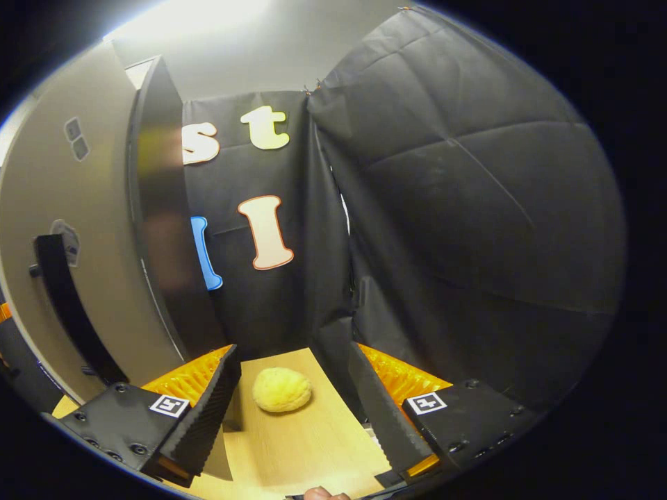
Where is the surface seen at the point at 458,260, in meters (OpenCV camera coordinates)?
(0.314, 0.027, 0.492)

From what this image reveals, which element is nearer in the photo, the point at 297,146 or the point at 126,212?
the point at 126,212

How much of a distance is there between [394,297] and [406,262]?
0.218 meters

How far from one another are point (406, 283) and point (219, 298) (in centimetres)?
68.0

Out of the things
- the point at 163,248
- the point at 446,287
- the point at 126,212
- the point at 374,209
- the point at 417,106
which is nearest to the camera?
the point at 126,212

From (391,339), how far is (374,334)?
8.3 cm

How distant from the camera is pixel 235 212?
2.471 feet

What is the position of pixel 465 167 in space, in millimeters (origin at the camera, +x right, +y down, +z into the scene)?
(289, -194, 383)

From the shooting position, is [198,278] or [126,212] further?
[198,278]

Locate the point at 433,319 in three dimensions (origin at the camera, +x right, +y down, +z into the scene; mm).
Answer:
(334, 249, 641)

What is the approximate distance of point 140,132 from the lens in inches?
7.79

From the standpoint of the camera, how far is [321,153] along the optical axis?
89.6 cm

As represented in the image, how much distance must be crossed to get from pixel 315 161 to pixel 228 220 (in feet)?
1.544

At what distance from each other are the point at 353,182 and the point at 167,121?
664 mm

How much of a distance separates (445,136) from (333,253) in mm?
676

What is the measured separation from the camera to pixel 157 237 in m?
0.275

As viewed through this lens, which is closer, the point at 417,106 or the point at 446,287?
the point at 417,106

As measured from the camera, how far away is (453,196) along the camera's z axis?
17.39 inches

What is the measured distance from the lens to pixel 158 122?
27.0 cm

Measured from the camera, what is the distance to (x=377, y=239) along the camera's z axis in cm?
80.2

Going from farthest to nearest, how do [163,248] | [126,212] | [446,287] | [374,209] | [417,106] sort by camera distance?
[374,209], [446,287], [417,106], [163,248], [126,212]

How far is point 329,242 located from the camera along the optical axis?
3.051ft

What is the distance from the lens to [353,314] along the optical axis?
38.45 inches
